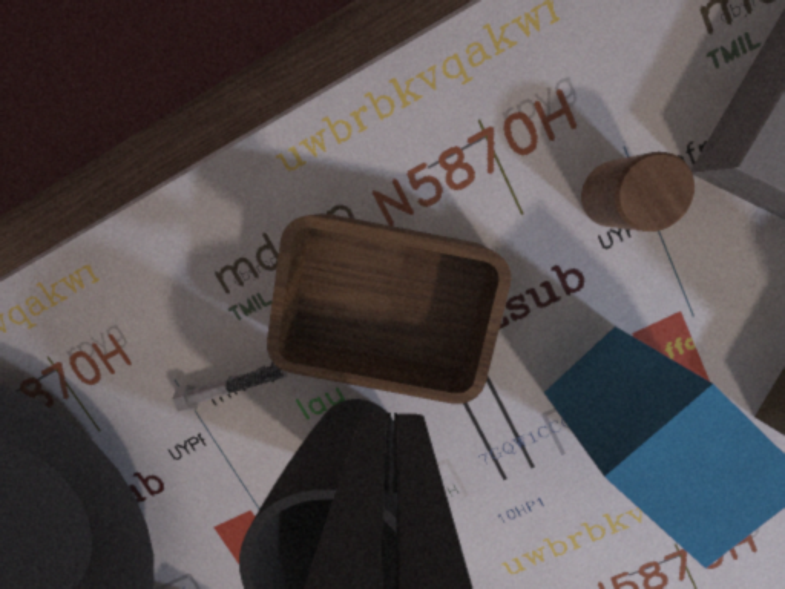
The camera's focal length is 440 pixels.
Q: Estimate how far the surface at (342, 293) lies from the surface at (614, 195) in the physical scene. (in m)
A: 0.10
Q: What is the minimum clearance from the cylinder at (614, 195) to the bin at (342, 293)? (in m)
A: 0.04
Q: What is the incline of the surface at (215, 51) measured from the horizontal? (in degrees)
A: 90
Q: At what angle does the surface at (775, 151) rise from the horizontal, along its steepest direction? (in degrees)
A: 0
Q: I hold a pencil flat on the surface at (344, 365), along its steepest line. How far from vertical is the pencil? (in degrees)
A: 2
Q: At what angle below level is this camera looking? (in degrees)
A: 78
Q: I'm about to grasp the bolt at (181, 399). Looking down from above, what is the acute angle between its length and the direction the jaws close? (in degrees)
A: 19
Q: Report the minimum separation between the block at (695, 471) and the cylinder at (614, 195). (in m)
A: 0.04
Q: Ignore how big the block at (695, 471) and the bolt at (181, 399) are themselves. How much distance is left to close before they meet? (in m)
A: 0.10
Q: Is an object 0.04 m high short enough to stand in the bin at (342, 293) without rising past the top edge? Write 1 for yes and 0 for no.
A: 0
